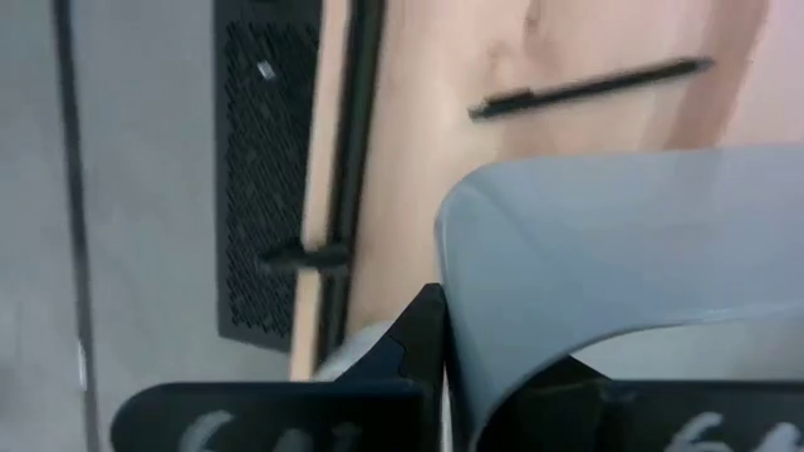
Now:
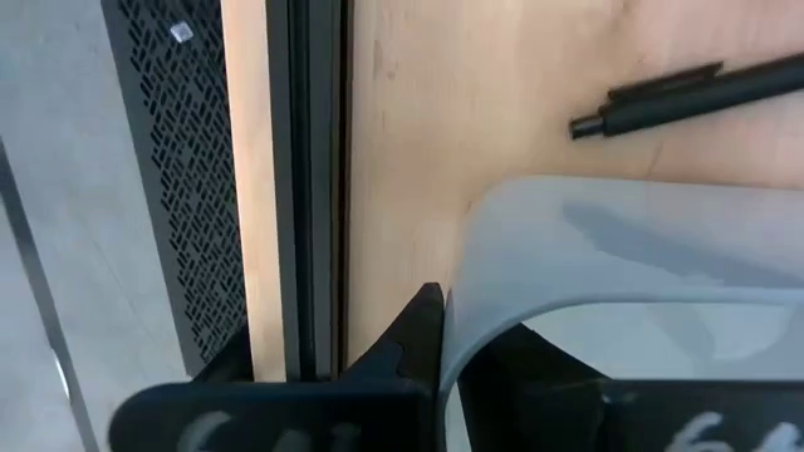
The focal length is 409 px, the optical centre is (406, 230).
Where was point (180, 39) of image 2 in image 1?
[264, 74]
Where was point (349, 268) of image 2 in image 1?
[367, 182]
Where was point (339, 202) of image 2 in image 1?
[366, 146]
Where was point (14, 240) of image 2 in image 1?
[68, 235]
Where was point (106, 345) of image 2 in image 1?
[127, 340]
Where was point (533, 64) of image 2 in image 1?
[456, 87]
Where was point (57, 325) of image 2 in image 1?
[87, 317]
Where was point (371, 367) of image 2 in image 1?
on the gripper
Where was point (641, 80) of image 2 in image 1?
[499, 96]
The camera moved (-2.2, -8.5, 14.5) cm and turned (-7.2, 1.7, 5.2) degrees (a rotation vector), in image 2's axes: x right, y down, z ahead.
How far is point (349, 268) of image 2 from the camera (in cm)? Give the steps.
Match in image 1: (367, 182)
Lens distortion: small
With the camera's turn undone = (367, 182) rotated by (7.2, -1.7, -5.2) degrees = (347, 133)
Parallax in y = 133 - 268 = -135 px
Pixels from centre = 133 - 230 = -97 px
Depth = (focal length * move down - pixels from centre * move ahead) / parallax = (409 * (-8.5) - (-97) * 14.5) / (-135) = (-3476.5 - (-1406.5)) / (-135) = -2070 / (-135) = 15.3 cm
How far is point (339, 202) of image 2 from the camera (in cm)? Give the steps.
Match in image 1: (366, 146)
Lens distortion: small
With the camera's turn undone = (366, 146) rotated by (7.2, -1.7, -5.2) degrees = (342, 95)
Parallax in y = 95 - 202 = -107 px
Pixels from centre = 95 - 230 = -135 px
Depth = (focal length * move down - pixels from centre * move ahead) / parallax = (409 * (-8.5) - (-135) * 14.5) / (-107) = (-3476.5 - (-1957.5)) / (-107) = -1519 / (-107) = 14.2 cm
